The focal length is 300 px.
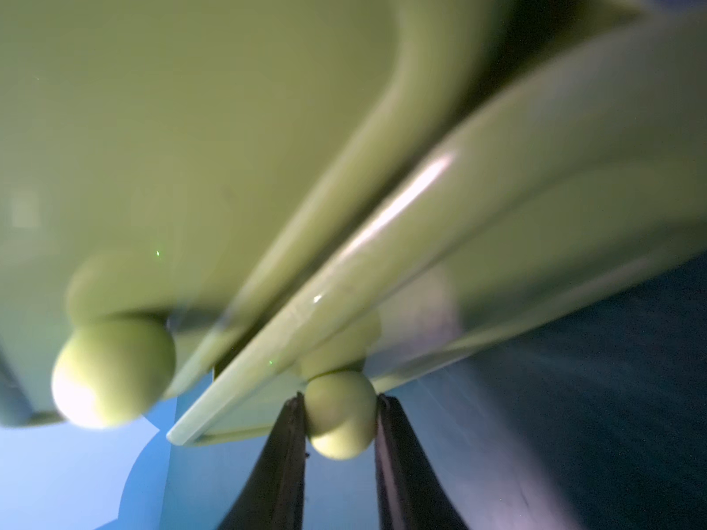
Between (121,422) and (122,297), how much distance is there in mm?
26

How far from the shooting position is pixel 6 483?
1.355ft

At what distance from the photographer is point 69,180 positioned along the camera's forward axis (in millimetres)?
34

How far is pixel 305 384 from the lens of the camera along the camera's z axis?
102 millimetres

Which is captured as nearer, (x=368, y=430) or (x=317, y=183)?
(x=317, y=183)

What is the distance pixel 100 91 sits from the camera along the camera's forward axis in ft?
0.098

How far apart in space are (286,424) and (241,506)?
2.5 cm

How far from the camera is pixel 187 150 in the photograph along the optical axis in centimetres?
3.5

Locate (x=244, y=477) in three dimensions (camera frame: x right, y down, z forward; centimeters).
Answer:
(-9.8, 17.6, 25.8)

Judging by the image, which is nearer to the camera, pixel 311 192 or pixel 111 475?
pixel 311 192

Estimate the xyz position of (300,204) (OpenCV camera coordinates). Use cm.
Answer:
(-0.8, -0.9, 4.5)

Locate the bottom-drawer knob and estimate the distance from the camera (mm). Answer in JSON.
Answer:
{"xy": [340, 419], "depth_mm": 83}

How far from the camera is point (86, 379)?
0.170 ft

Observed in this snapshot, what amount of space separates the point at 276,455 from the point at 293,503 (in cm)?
1.1

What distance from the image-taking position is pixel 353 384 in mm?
89

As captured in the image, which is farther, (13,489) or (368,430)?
(13,489)

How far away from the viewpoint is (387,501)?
70 millimetres

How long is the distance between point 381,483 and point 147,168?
3.22 inches
